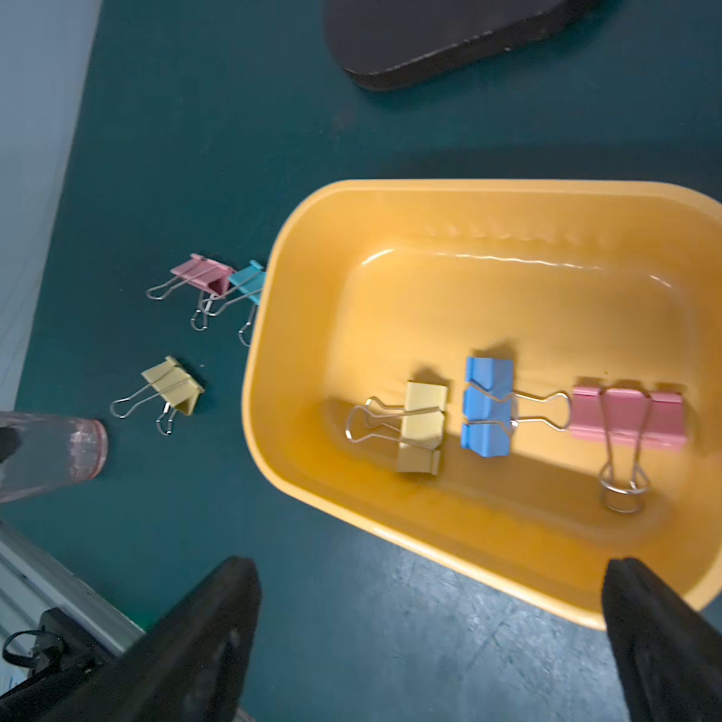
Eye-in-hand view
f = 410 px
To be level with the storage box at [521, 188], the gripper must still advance 13.9 cm.
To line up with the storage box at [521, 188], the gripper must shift right.
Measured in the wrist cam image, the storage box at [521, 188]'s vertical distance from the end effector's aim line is 6.8 cm up.
